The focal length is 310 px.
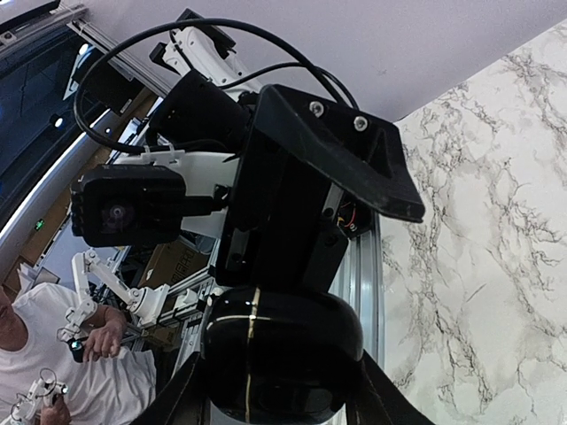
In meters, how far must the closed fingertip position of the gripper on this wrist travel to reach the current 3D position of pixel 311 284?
0.081

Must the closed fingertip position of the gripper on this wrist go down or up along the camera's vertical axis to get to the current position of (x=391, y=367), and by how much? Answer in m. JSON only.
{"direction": "down", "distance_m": 0.129}

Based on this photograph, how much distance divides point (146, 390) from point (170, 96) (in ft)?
3.015

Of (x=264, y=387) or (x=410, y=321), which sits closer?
(x=264, y=387)

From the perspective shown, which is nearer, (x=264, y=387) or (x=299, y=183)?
(x=264, y=387)

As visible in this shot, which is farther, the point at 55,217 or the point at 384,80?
the point at 55,217

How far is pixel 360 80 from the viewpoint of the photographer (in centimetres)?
60.4

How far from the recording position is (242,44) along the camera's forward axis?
23.69 inches

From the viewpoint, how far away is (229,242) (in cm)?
16.2

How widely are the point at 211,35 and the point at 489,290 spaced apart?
1.554 ft

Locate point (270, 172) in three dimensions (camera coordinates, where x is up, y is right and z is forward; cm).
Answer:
(1.8, -0.2, 14.2)

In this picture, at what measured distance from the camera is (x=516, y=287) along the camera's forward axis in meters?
0.242

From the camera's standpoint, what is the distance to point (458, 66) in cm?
52.1

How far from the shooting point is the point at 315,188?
0.500 feet

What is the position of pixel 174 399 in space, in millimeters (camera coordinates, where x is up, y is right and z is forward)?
(-46, -25, 62)

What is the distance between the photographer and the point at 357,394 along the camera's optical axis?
6.5 cm

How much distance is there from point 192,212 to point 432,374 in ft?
0.951

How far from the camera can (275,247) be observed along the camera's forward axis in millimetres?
160

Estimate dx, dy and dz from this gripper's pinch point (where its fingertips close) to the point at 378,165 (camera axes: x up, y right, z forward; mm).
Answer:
(70, 40, 23)

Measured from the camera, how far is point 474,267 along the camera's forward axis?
0.970ft

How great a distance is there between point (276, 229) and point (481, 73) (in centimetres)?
55.9

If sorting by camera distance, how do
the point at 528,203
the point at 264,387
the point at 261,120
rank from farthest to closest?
1. the point at 528,203
2. the point at 261,120
3. the point at 264,387

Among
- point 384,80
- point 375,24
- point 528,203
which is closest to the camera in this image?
point 528,203

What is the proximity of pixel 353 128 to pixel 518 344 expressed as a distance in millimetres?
268

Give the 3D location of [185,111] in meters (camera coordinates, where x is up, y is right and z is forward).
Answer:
(0.065, -0.059, 0.187)

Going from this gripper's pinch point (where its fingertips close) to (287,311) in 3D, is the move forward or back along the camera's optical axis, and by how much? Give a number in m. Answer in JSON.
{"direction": "back", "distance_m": 0.023}

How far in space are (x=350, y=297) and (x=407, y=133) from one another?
1.093 ft
